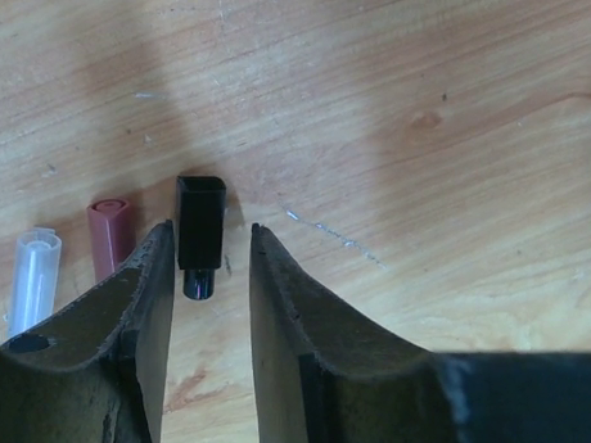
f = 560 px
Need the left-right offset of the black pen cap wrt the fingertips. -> Left 3 millimeters
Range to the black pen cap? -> 147 millimeters
